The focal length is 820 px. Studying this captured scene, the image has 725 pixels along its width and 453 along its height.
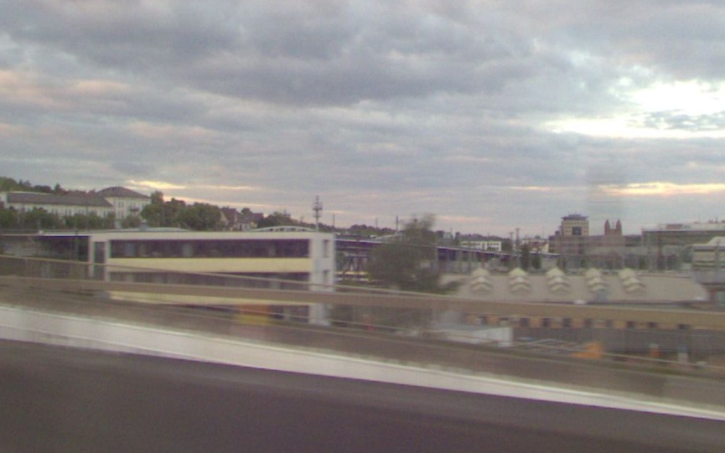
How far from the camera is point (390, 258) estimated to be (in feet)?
212

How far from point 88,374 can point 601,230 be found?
9493mm

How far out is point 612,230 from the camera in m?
14.5

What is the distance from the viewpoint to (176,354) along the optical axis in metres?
13.3

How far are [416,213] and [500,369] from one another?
5193cm

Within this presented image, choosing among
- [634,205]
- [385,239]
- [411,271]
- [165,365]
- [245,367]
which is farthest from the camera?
[385,239]

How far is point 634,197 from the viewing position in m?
14.3

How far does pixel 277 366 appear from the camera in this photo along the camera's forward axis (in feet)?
40.2

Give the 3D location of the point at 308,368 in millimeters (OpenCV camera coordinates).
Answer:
(-771, 1968, 11979)

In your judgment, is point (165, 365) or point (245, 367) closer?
point (245, 367)

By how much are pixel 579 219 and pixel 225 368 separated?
6.65 meters

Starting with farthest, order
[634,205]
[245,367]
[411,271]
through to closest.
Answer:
[411,271]
[634,205]
[245,367]

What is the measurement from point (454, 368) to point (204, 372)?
501 centimetres

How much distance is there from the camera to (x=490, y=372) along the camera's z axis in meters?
15.4

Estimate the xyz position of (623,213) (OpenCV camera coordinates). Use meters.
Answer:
(4.59, -0.22, 14.40)

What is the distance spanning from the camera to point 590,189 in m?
14.8

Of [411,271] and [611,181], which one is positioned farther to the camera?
[411,271]

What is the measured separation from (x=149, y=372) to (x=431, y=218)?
5414cm

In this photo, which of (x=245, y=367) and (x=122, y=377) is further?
(x=122, y=377)

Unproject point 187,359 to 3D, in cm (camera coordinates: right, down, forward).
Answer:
(-277, 204, 1318)

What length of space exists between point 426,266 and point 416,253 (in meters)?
3.07

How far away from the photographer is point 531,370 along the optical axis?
15.0 meters

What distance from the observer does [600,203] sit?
1438cm
